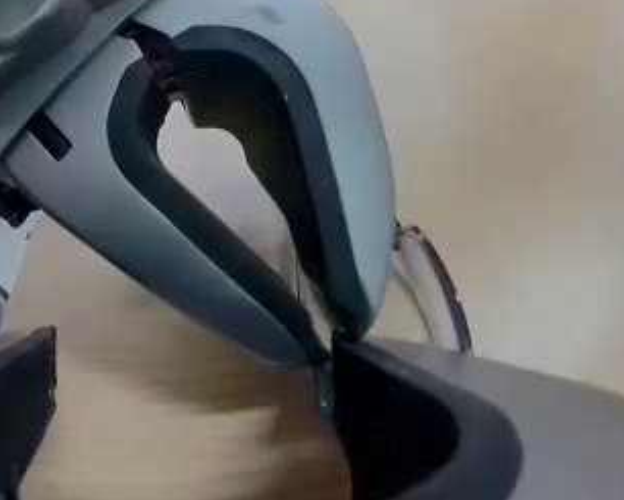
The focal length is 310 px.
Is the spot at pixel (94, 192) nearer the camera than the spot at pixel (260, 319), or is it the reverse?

spot at pixel (94, 192)

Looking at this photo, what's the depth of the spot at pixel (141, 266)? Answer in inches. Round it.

3

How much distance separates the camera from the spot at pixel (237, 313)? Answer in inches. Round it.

4

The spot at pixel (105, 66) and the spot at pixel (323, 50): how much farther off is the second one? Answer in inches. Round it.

1

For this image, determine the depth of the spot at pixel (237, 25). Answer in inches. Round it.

3

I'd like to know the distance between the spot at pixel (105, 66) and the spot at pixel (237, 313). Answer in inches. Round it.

3

